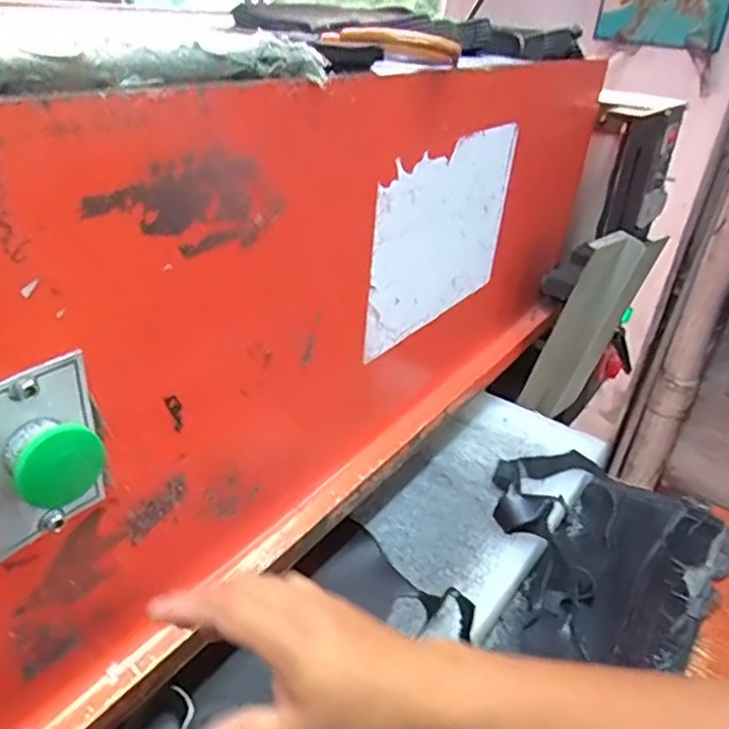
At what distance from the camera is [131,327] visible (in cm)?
32.0

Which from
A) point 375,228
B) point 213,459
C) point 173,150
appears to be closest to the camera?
point 173,150

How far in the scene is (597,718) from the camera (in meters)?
0.32

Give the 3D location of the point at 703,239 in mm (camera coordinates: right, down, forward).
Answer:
(882, -327, 1673)

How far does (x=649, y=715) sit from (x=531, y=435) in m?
0.45

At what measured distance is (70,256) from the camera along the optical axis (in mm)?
278

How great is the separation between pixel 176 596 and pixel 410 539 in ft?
1.00

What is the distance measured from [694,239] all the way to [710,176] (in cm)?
20.8

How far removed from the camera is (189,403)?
374 mm

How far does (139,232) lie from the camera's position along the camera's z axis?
303 millimetres

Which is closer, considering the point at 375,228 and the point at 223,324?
the point at 223,324

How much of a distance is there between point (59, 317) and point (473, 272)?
45.9 cm

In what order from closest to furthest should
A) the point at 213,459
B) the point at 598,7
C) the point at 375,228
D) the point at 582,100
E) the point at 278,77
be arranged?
the point at 278,77, the point at 213,459, the point at 375,228, the point at 582,100, the point at 598,7

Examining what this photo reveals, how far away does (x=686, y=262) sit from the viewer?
1773mm

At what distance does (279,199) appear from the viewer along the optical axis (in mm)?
373

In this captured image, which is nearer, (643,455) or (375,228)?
(375,228)

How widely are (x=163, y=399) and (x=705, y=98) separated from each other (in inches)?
54.62

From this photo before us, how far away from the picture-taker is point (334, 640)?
1.073 ft

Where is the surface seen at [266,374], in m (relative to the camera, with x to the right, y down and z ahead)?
(-0.066, 0.006, 0.430)

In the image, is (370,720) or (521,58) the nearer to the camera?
(370,720)

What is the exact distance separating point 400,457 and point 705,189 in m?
1.30

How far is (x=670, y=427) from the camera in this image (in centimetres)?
193.0

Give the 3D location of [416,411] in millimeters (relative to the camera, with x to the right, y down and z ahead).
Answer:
(55, 49, 673)
